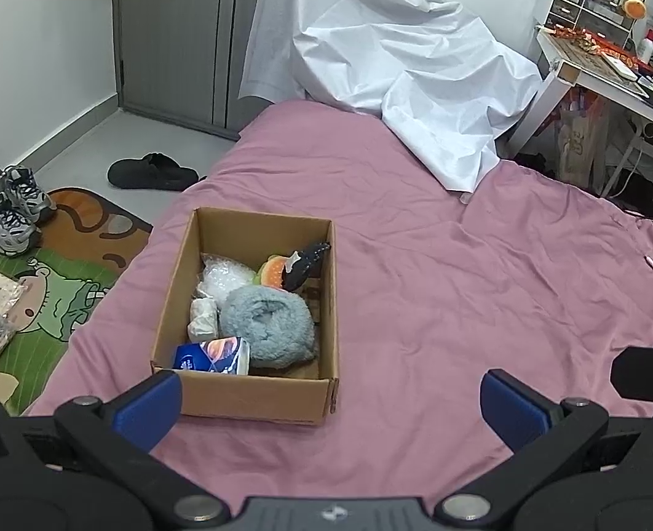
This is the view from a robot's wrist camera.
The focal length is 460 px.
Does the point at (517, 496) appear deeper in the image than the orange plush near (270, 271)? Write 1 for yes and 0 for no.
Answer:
0
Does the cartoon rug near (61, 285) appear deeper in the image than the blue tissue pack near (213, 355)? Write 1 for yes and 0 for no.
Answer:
1
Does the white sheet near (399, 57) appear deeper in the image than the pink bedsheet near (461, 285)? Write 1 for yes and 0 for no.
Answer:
1
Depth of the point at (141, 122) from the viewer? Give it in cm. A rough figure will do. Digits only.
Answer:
163
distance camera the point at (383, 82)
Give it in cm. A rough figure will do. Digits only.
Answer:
88
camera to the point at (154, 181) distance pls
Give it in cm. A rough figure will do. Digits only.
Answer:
132
